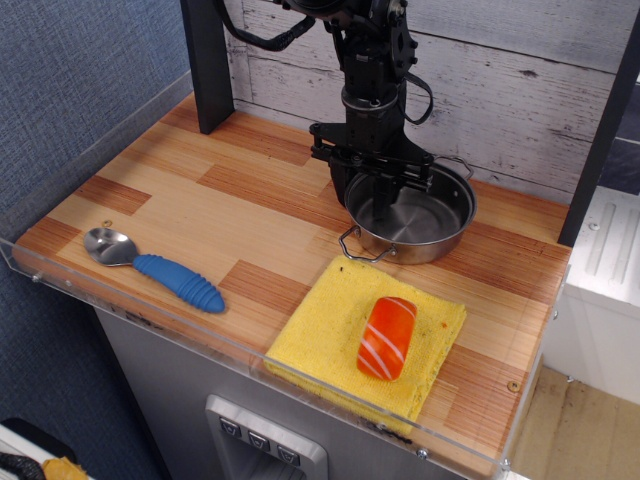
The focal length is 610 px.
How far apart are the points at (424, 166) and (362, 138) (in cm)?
5.0
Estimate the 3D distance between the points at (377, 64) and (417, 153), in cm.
8.1
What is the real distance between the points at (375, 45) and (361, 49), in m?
0.011
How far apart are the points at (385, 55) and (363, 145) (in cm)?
7.5
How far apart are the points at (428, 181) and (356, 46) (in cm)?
11.7
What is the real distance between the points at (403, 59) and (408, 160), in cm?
7.4
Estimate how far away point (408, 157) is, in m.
0.452
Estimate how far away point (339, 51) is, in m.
0.414
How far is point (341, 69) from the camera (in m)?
0.430
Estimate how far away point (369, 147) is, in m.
0.455
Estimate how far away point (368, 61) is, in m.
0.404
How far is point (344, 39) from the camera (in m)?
0.422
